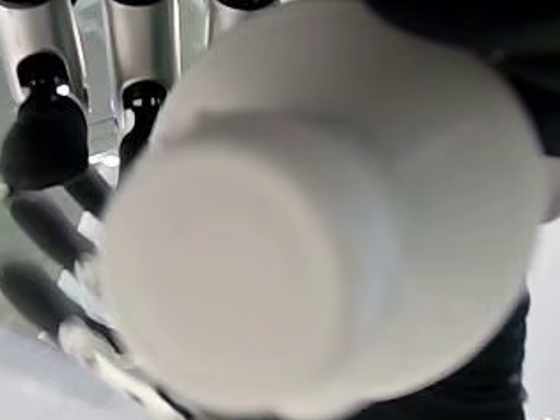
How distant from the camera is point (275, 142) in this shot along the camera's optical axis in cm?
7.5

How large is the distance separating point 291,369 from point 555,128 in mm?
48

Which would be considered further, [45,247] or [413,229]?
[45,247]

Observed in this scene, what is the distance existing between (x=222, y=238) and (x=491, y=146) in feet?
0.12

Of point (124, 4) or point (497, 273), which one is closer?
point (497, 273)

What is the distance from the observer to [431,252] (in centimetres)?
8.1

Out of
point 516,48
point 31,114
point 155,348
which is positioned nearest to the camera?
point 516,48

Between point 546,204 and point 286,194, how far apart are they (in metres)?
0.04

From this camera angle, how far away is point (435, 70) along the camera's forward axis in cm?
7.4

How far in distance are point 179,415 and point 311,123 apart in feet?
0.41

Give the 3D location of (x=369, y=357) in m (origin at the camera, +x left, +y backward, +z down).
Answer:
(-0.013, -0.088, 0.022)

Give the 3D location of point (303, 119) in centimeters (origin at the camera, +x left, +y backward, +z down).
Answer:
(-0.3, -7.7, -1.2)

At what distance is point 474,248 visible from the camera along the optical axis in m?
0.08

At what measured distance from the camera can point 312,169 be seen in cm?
7.4

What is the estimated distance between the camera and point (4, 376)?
1.659 ft

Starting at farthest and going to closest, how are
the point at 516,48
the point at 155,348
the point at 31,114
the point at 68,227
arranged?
the point at 68,227, the point at 31,114, the point at 155,348, the point at 516,48

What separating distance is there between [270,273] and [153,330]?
23 millimetres

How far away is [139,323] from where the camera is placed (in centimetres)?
8.2

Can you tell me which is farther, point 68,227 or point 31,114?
point 68,227

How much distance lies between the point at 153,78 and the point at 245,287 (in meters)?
0.08

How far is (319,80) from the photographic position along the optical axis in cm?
7.8

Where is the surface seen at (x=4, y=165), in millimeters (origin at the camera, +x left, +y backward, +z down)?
(58, -111, -9)

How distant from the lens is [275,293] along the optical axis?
0.256ft
